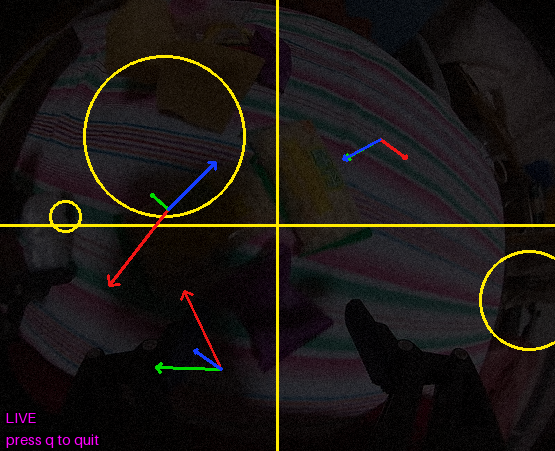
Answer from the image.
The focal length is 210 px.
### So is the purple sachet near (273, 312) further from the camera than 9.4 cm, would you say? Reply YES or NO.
YES.

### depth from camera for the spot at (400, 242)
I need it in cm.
17.4 cm.

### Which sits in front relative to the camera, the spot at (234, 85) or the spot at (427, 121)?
The spot at (234, 85).

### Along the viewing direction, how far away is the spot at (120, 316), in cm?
11.5 cm.

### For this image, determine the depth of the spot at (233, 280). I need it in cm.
13.1 cm.

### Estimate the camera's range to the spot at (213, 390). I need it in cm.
12.4 cm.

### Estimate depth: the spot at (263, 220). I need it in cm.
13.1 cm.

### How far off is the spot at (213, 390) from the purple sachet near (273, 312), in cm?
7.9 cm.

